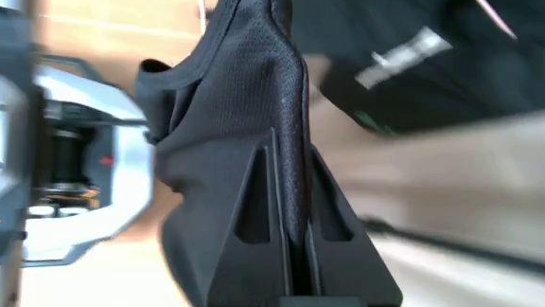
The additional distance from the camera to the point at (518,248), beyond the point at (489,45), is three inches.
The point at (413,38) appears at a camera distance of sixteen inches.
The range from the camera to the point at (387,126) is twenty-five inches.
